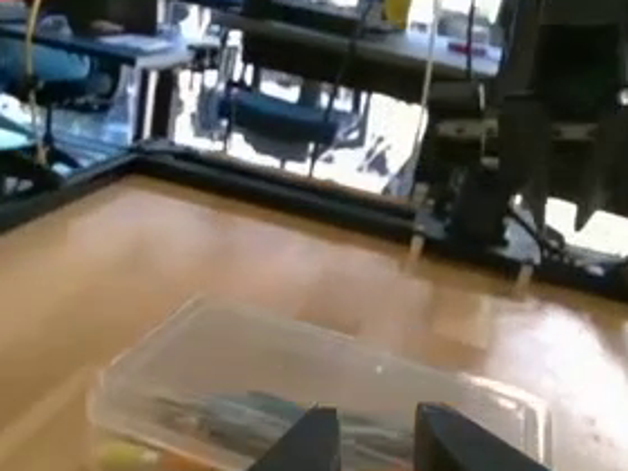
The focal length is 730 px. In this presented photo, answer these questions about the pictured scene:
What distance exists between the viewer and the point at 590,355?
0.56 meters

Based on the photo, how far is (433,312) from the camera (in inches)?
22.73

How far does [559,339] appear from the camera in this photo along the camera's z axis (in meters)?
0.57

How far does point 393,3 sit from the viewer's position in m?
1.16

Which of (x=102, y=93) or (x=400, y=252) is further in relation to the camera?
(x=102, y=93)

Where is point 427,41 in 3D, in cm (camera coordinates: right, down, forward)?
(16.6, -28.4, 111.5)

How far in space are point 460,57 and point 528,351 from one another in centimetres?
61.3

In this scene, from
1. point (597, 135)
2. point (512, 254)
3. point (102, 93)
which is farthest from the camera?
point (102, 93)

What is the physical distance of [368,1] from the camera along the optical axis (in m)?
1.13

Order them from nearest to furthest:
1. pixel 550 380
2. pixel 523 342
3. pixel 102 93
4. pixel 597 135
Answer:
pixel 597 135 → pixel 550 380 → pixel 523 342 → pixel 102 93

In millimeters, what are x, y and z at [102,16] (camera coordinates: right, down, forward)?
(-631, -645, 2208)

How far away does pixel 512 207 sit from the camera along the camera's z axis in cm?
71.1

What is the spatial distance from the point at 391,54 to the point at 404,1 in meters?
0.17

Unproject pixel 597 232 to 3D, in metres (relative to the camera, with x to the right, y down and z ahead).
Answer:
(0.298, -0.002, 0.778)

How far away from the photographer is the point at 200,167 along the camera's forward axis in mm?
762

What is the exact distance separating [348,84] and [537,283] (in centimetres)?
47.2

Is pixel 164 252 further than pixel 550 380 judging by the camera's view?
Yes

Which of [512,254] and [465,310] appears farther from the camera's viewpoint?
[512,254]

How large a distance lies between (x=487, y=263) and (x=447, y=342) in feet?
0.61

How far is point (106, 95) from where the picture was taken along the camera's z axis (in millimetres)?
2679

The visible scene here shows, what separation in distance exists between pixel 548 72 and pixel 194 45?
1.81 metres

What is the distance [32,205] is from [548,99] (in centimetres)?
39.5

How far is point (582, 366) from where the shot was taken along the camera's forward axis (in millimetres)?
539
